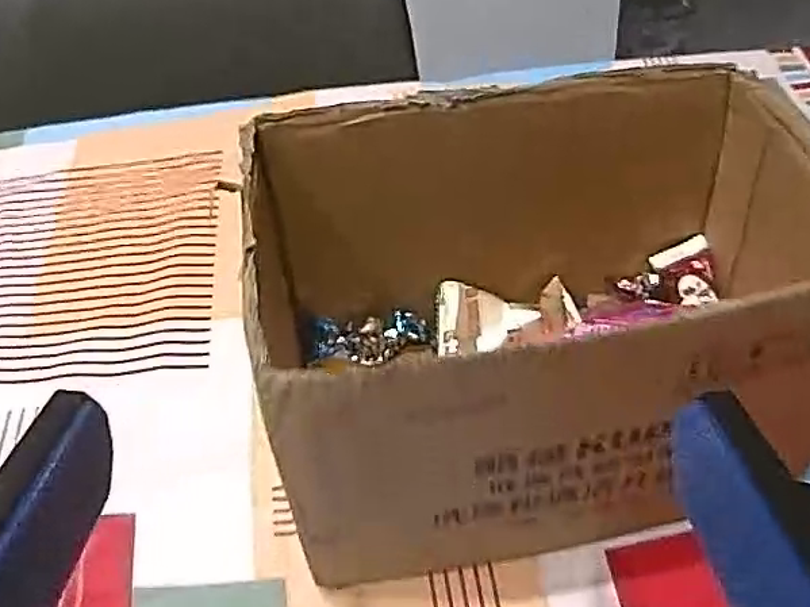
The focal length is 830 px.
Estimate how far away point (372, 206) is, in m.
0.385
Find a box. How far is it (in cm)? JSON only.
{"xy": [413, 465], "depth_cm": 27.2}
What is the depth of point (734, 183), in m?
0.387
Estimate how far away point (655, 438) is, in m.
0.287
